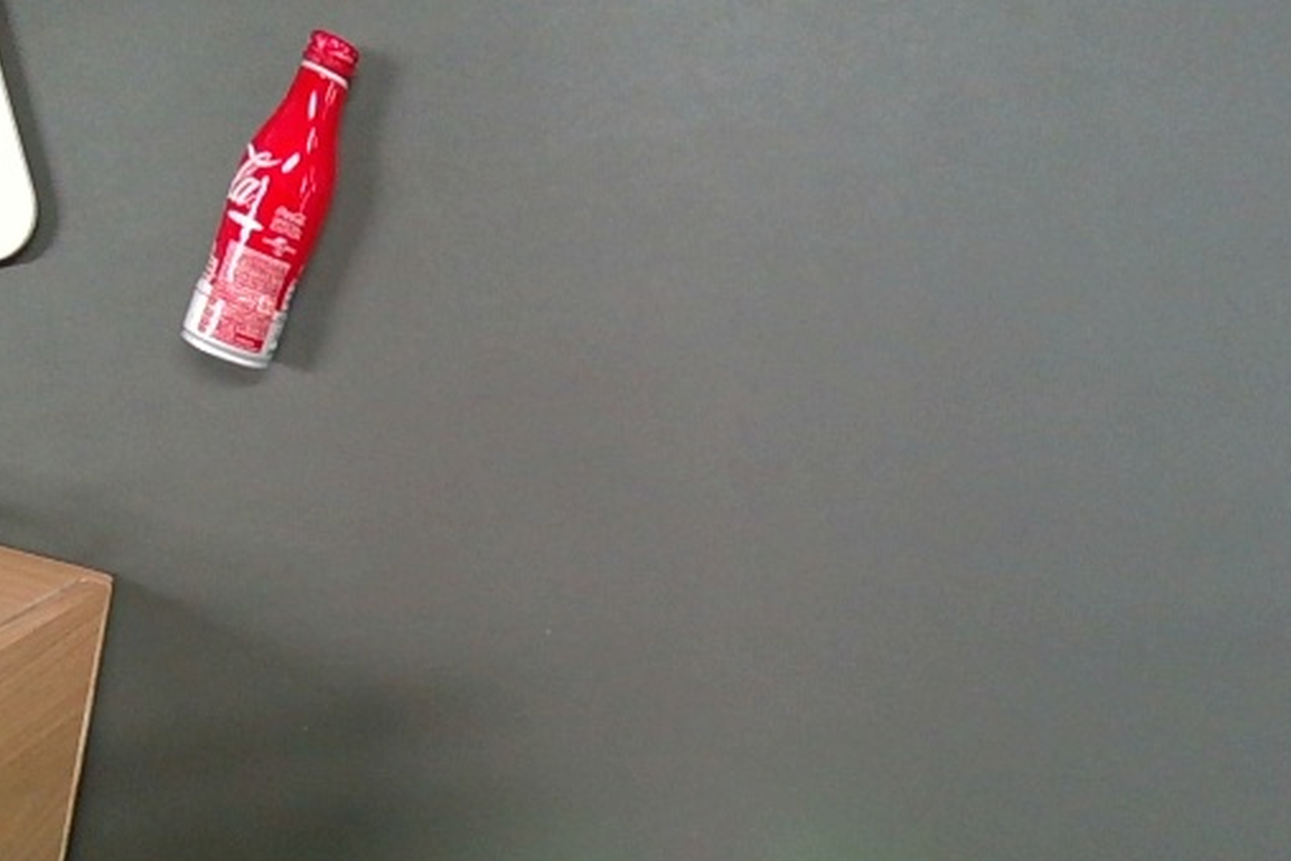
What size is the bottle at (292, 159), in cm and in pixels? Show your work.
Real size ≈ 18.4 cm
Edges: (224, 358), (335, 37)
Size in the image = √((335 - 224)² + (358 - 37)²) = 340 px
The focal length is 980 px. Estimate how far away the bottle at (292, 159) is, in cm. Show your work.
Distance from the camera = focal length · real size / size in the image = 980 · 18.4 / 340 = 53.0 cm
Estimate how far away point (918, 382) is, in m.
0.618
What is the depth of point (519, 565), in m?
0.641
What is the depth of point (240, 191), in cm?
53.0
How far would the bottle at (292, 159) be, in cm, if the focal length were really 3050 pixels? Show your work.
Distance from the camera = focal length · real size / size in the image = 3050 · 18.4 / 340 = 165.1 cm
